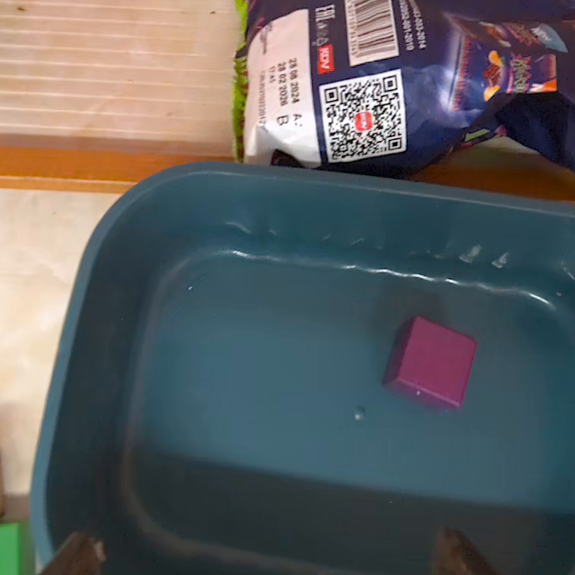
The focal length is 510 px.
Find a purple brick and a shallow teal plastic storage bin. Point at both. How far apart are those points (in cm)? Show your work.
Purple brick: pixel (430, 367), depth ≈ 21.8 cm
Shallow teal plastic storage bin: pixel (269, 485), depth ≈ 23.2 cm
Difference across the image ≈ 8.7 cm
Depth difference = 23.2 - 21.8 = 1.4 cm
Distance = sqrt(difference across the image^2 + depth difference^2) = sqrt(8.7^2 + 1.4^2) = 8.8 cm
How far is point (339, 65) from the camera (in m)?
0.205
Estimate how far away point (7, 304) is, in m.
0.261
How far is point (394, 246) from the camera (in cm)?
24.0
